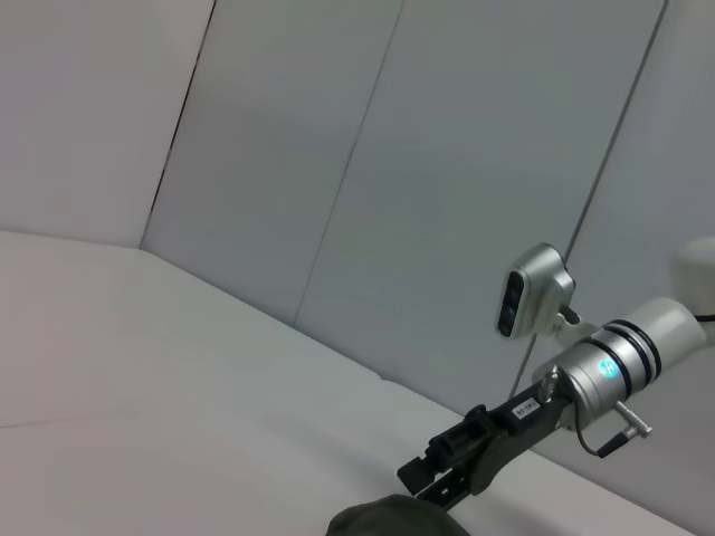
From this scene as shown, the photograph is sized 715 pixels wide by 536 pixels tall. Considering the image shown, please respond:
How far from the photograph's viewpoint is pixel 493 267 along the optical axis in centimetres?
94.7

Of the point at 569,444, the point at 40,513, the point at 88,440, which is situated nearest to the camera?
the point at 40,513

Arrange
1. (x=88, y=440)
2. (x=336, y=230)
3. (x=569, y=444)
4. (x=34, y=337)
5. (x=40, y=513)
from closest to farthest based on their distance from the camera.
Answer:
(x=40, y=513) → (x=88, y=440) → (x=34, y=337) → (x=569, y=444) → (x=336, y=230)

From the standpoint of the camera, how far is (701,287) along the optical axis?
57.8cm

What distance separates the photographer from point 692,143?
0.830 metres

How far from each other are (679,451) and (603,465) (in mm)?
90

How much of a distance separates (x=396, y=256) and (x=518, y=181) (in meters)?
0.212

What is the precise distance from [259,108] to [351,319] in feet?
1.339

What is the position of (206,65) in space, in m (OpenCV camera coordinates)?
(-0.262, -0.377, 1.245)

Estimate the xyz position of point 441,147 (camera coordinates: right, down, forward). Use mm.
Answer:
(134, -183, 999)

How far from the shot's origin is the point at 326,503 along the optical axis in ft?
1.857

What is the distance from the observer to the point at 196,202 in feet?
4.084

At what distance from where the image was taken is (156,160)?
4.136ft

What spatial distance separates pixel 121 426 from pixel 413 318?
0.521m

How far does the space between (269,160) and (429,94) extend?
30.6 centimetres

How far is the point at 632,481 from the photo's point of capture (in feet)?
2.768

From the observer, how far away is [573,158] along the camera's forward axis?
2.951 feet

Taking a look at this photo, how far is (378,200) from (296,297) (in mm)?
215

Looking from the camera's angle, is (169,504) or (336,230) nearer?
(169,504)

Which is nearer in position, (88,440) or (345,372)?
(88,440)

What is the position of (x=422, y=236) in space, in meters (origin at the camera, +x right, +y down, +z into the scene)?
(0.107, -0.054, 1.006)

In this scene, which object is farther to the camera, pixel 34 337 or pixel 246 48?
pixel 246 48

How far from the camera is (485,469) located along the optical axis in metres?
0.535
